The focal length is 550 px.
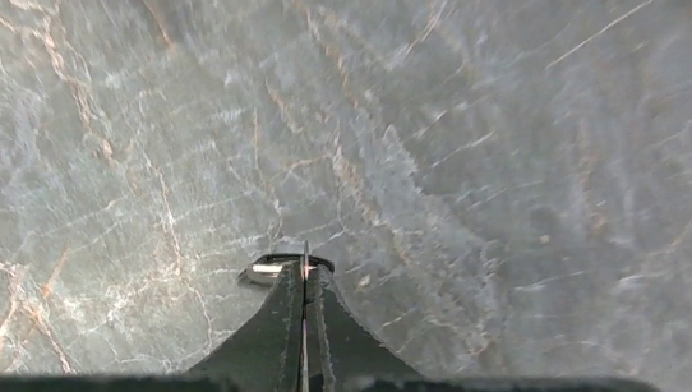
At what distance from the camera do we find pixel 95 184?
198 mm

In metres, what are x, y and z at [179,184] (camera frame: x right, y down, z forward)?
(-0.062, -0.004, 0.203)

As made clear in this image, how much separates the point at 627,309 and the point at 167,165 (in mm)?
193

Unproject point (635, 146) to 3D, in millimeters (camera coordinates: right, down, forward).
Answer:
(114, -20, 226)

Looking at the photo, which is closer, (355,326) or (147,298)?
(355,326)

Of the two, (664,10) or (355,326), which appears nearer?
(355,326)

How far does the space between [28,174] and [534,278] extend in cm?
19.8

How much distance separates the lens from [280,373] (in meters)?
0.08

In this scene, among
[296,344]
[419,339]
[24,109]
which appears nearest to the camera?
[296,344]

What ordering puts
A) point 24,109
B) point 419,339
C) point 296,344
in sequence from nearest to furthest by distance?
point 296,344
point 24,109
point 419,339

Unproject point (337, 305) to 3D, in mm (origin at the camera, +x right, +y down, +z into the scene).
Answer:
(-2, 22, 112)

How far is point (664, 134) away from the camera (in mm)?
228

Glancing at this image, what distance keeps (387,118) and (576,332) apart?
117mm

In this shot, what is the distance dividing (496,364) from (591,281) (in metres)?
0.05

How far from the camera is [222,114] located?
0.667ft

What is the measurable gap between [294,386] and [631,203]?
7.80 inches

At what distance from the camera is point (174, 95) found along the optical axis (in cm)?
20.0

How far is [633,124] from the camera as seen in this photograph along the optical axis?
0.23 metres

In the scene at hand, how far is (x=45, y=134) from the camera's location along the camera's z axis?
195mm

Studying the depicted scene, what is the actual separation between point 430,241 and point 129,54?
133 mm

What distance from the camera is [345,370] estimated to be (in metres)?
0.08

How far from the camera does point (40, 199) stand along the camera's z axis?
0.20 m
